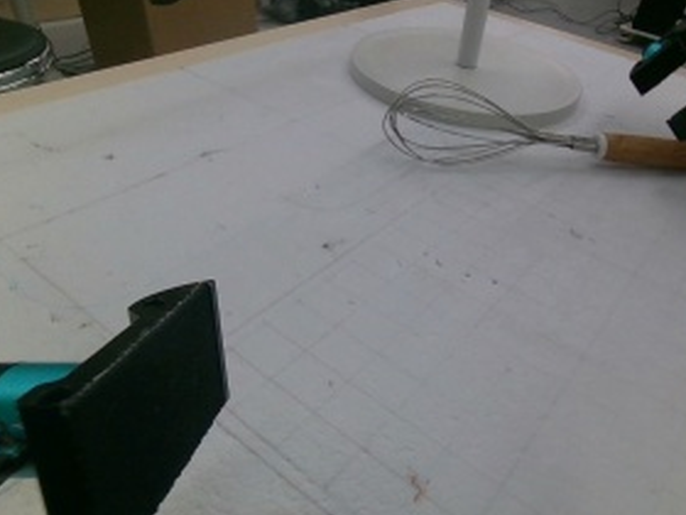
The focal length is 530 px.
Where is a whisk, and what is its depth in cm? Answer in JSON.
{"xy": [439, 114], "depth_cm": 40.9}
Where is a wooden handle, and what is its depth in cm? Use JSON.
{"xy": [652, 150], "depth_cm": 38.1}
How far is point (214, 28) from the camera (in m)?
1.765
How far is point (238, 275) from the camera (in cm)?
25.4
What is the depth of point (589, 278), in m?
0.285
